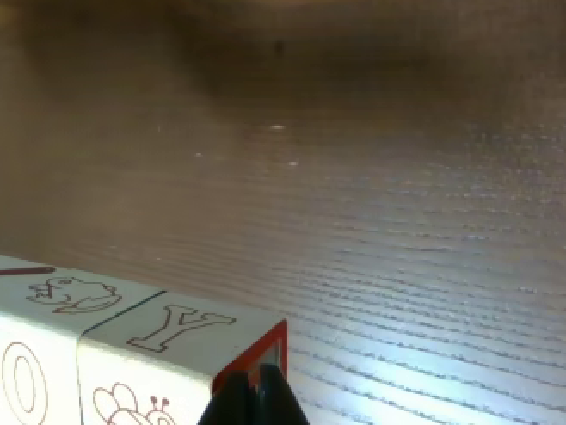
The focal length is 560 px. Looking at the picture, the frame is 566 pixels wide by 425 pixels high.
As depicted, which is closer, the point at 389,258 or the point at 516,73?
the point at 516,73

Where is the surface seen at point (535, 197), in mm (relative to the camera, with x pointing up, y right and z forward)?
(5, 88, 202)

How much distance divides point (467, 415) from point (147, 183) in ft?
0.584

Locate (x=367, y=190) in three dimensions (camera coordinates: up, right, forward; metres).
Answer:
(0.009, 0.034, 0.229)

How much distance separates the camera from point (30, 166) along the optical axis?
1.042 ft

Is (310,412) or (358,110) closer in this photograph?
(358,110)

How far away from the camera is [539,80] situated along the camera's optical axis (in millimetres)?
199

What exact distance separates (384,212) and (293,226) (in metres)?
0.041

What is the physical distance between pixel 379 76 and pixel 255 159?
64 millimetres

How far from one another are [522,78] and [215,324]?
14.9 cm

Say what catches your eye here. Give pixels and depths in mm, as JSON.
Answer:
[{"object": "blocks", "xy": [21, 351], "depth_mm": 108}]

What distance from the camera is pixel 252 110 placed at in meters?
0.249

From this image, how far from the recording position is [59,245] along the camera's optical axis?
312mm

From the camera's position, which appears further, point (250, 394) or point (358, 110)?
point (358, 110)

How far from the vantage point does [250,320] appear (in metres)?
0.114

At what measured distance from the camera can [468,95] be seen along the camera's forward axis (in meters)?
0.209

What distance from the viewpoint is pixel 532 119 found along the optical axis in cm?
20.1

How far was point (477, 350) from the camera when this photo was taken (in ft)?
0.707
